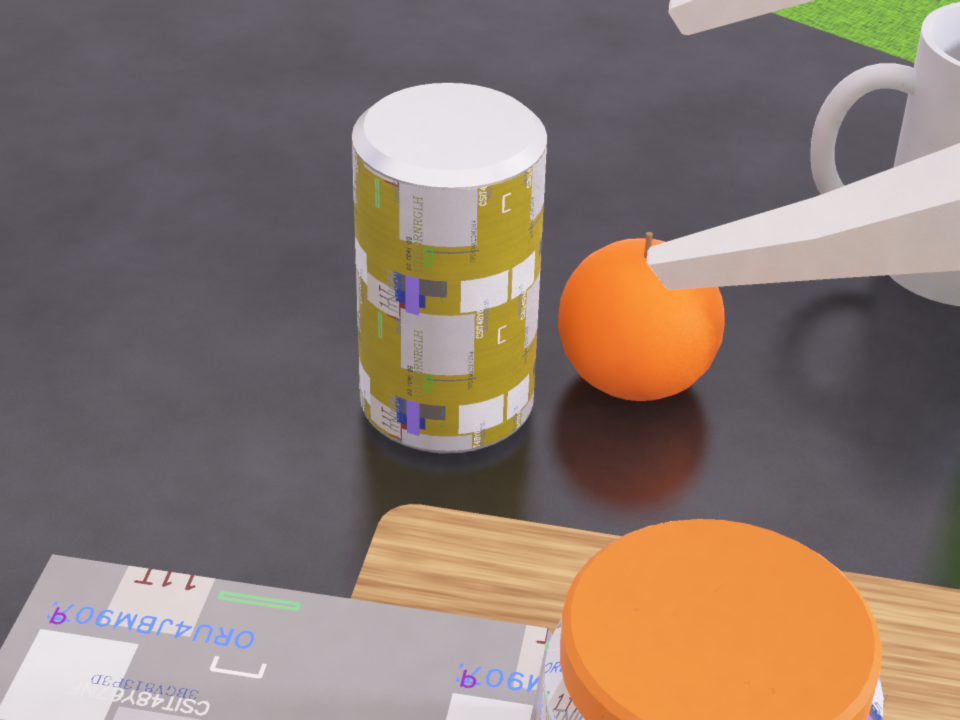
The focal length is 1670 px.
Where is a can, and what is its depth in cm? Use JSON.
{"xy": [448, 264], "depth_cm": 55.7}
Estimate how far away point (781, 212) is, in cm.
40.0
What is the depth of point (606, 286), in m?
0.61
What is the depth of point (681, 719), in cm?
38.2
